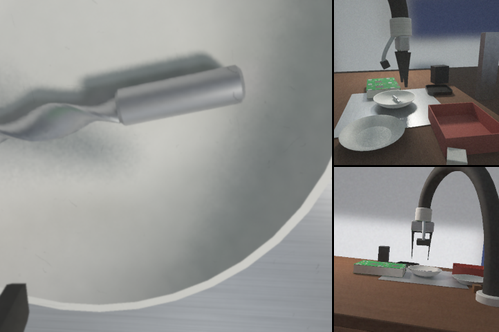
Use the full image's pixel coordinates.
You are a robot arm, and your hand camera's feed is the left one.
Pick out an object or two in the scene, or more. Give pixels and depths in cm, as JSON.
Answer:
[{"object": "bowl", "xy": [101, 178], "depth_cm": 13.9}]

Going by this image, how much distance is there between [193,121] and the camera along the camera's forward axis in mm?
133

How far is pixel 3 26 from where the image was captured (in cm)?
11.8

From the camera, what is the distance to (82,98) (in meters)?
0.128

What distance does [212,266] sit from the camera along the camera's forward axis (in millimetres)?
128

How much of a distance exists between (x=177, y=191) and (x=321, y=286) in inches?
3.10

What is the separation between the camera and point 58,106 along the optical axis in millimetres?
117

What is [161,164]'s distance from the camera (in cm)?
13.8

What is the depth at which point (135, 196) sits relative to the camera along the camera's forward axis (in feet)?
0.460

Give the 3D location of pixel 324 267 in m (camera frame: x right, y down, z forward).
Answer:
(0.065, 0.042, 0.163)

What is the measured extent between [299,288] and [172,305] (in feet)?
0.178

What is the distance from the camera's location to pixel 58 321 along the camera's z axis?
0.169m

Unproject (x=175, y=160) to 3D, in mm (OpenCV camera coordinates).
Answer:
(3, -2, 138)
